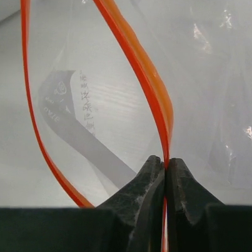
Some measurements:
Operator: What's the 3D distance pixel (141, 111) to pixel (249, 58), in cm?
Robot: 14.9 centimeters
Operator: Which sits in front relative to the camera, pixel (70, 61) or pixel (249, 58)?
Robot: pixel (249, 58)
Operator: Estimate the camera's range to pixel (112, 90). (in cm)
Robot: 35.3 centimeters
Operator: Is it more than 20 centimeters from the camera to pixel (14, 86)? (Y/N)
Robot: Y
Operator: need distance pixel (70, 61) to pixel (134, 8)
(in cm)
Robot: 10.7 centimeters
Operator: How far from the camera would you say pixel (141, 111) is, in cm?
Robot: 34.2 centimeters
